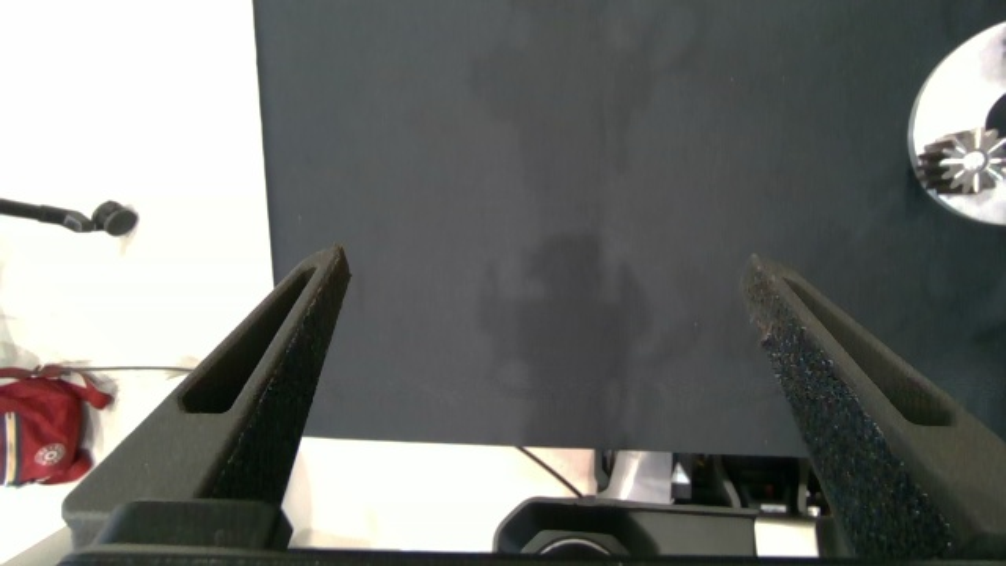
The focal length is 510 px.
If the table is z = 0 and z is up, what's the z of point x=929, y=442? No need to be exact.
Approximately 35 cm
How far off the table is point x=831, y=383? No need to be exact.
Approximately 34 cm
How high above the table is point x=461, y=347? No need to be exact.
Approximately 0 cm
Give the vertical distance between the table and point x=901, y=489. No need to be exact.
Approximately 35 cm
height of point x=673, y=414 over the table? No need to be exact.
Approximately 0 cm
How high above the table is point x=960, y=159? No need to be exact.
Approximately 3 cm
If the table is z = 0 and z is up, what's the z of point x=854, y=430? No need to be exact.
Approximately 34 cm
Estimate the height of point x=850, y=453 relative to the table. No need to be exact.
Approximately 34 cm
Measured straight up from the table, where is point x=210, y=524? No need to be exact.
Approximately 38 cm
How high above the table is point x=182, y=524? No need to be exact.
Approximately 38 cm
